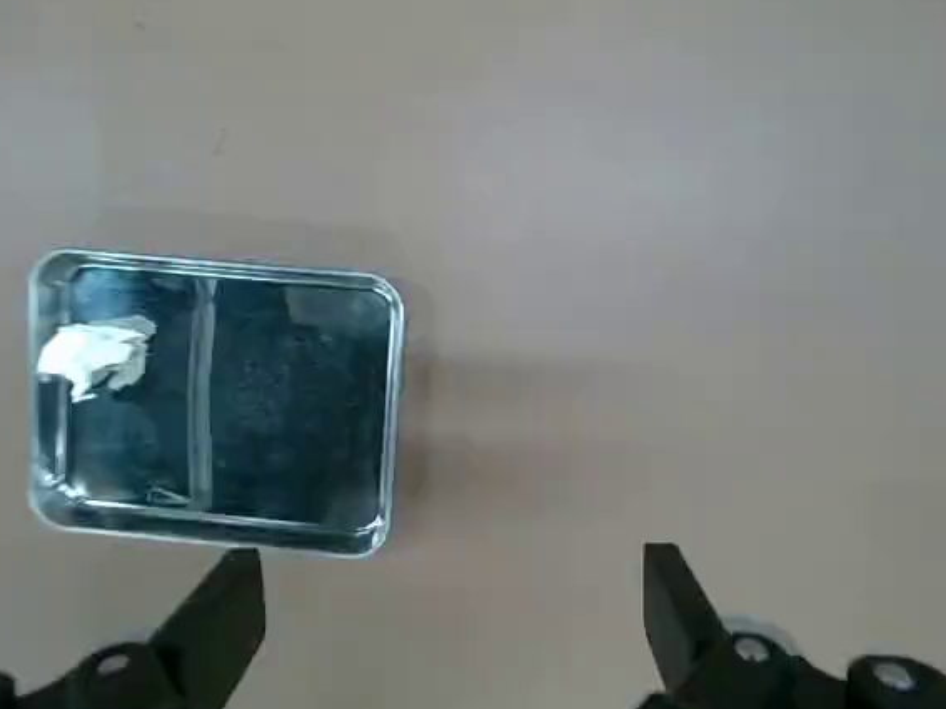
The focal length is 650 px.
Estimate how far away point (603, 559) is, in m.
0.46
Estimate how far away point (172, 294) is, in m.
0.46
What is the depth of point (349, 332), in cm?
45.5
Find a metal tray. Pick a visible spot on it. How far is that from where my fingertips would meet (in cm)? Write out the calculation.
Where the fingertips would meet: at (459, 549), depth ~ 15.6 cm
Metal tray: at (252, 436), depth ~ 46.5 cm
Forward = object depth - fingertip depth = 46.5 - 15.6 = 30.9 cm
Right of the fingertips ~ -16.6 cm
Down from the fingertips ~ 2.7 cm
Total distance = sqrt(forward**2 + right**2 + down**2) = sqrt(30.9**2 + (-16.6)**2 + 2.7**2) = 35.2 cm
